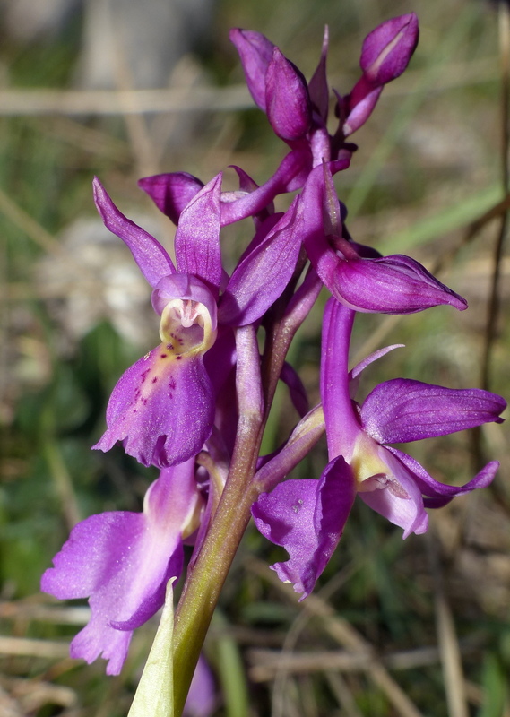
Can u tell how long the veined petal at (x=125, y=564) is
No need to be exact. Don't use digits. Two centimetres
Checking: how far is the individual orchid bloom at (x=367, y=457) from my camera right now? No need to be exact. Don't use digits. Ten centimetres
